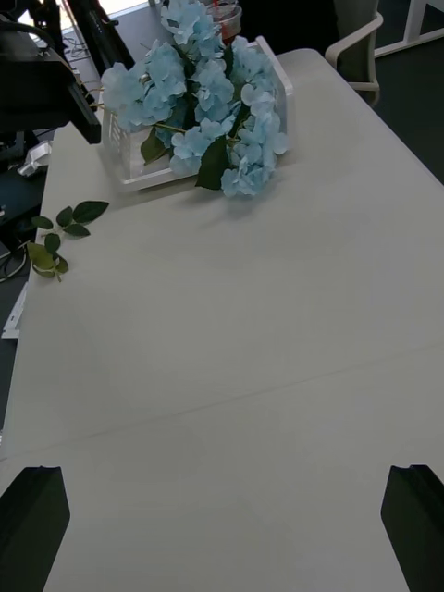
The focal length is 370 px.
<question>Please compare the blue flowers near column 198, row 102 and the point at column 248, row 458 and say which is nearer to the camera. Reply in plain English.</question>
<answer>The nearer to the camera, of the blue flowers near column 198, row 102 and the point at column 248, row 458, is the point at column 248, row 458.</answer>
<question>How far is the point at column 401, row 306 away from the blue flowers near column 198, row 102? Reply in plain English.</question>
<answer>Going straight from the point at column 401, row 306 to the blue flowers near column 198, row 102 covers 496 millimeters.</answer>
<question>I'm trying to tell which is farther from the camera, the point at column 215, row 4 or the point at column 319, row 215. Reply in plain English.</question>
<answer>Checking the point at column 215, row 4 against the point at column 319, row 215, the farther from the camera turns out to be the point at column 215, row 4.</answer>
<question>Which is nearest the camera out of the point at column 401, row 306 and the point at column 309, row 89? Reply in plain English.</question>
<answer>Of the point at column 309, row 89 and the point at column 401, row 306, the one nearer the lens is the point at column 401, row 306.</answer>
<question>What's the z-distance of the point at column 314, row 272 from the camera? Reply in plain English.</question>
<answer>The estimated depth of the point at column 314, row 272 from the camera is 537 millimeters.</answer>
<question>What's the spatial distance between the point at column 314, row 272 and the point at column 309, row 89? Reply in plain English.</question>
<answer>The 3D distance between the point at column 314, row 272 and the point at column 309, row 89 comes to 539 millimeters.</answer>
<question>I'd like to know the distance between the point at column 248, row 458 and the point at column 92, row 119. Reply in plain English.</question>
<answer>The real-world distance between the point at column 248, row 458 and the point at column 92, row 119 is approximately 380 millimeters.</answer>
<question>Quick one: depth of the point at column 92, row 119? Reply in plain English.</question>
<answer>The camera is separated from the point at column 92, row 119 by 322 millimeters.</answer>
